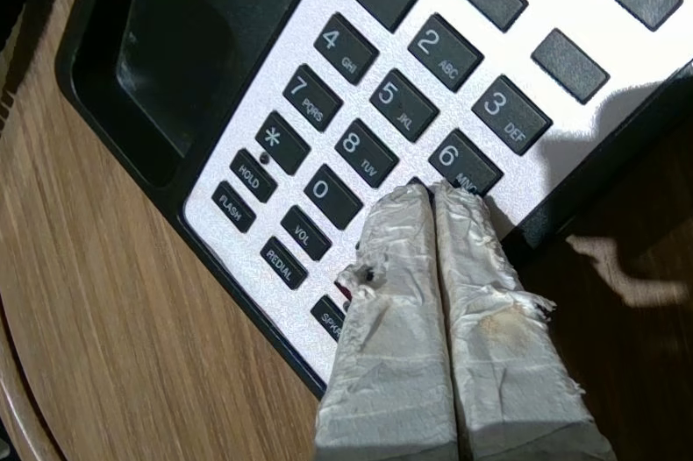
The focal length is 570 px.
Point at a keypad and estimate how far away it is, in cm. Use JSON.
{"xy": [400, 101], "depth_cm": 12.2}
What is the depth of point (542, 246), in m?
0.120
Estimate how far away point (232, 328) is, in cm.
20.3
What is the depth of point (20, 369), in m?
0.257
